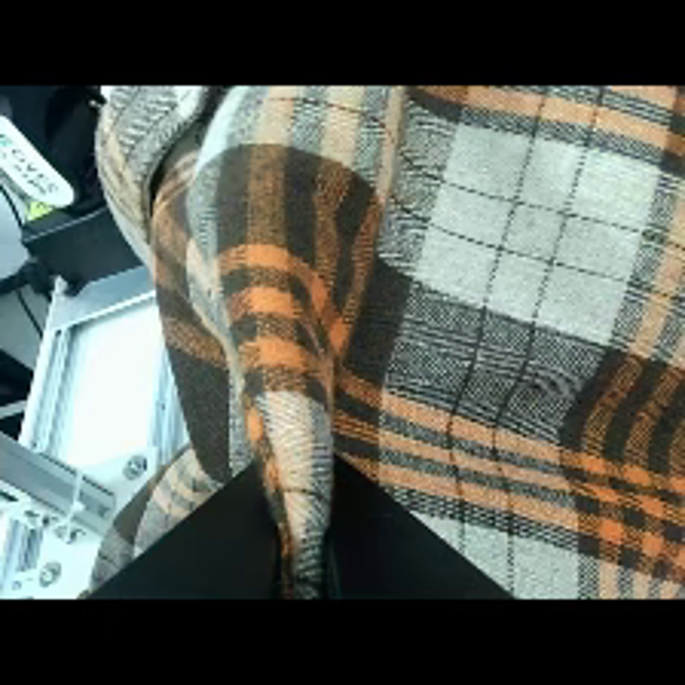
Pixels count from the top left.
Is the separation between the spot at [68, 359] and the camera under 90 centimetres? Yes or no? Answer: Yes
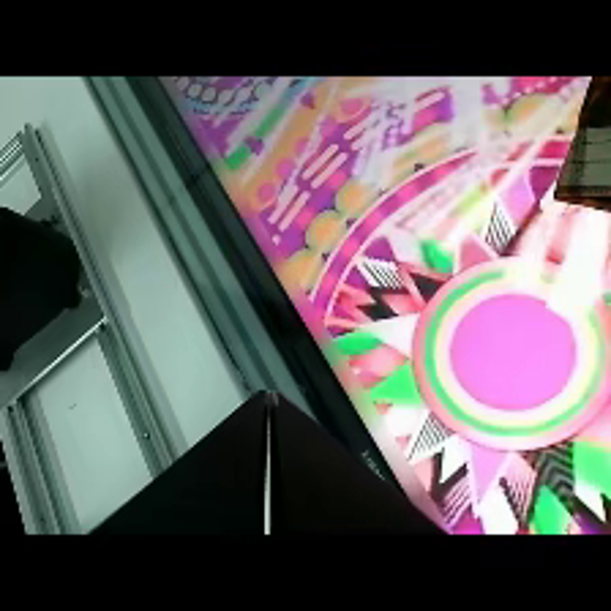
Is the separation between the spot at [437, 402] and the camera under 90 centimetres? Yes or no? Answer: Yes
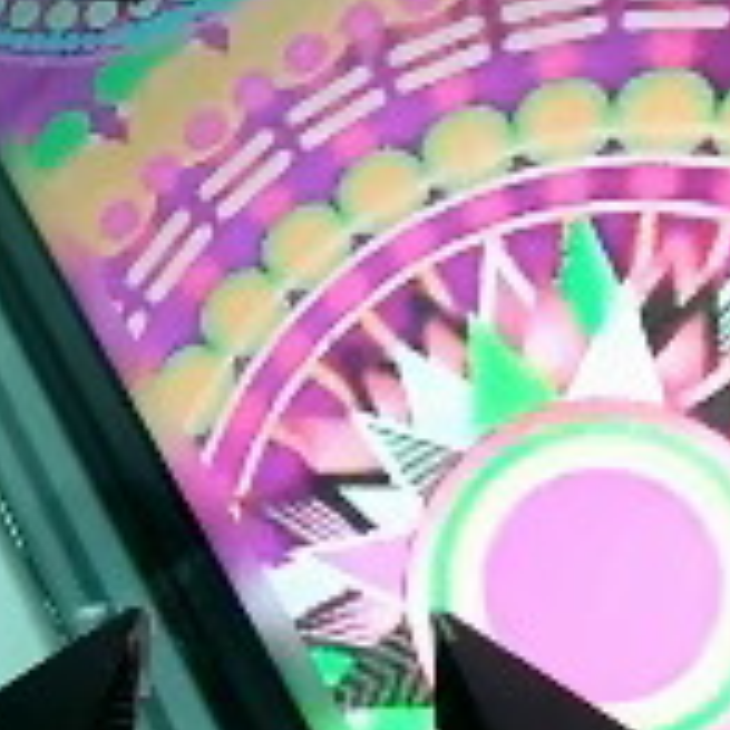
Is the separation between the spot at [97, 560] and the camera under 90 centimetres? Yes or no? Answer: Yes
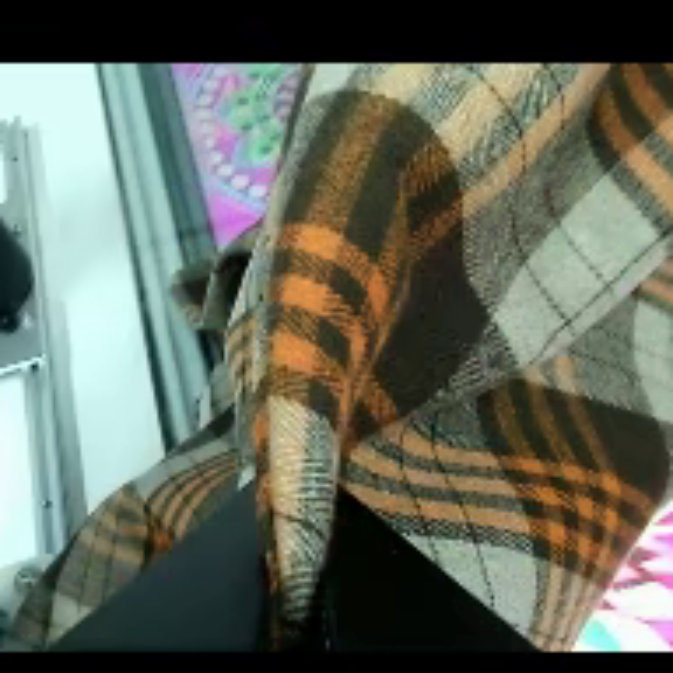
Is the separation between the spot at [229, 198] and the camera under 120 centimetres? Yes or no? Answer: Yes
